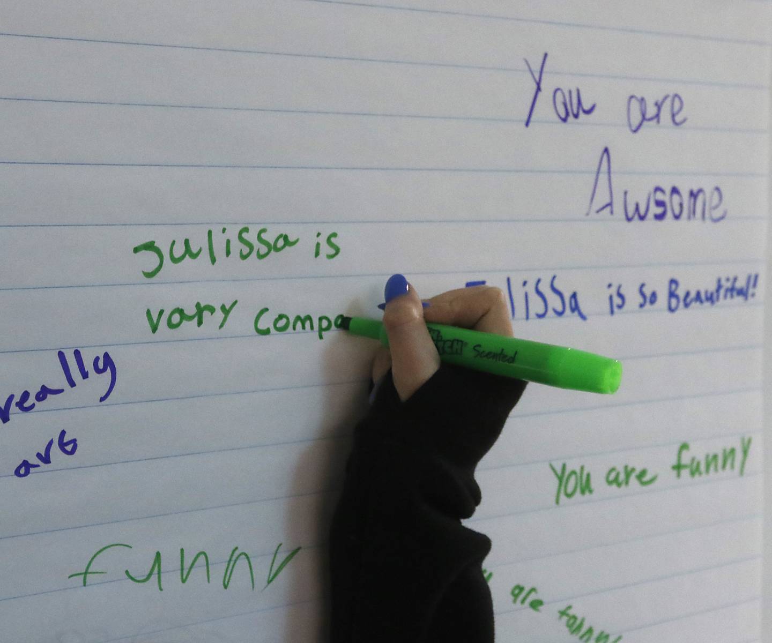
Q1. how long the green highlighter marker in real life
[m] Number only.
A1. 0.122

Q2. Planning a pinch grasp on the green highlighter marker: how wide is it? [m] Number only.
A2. 0.017

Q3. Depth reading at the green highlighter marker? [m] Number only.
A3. 0.507

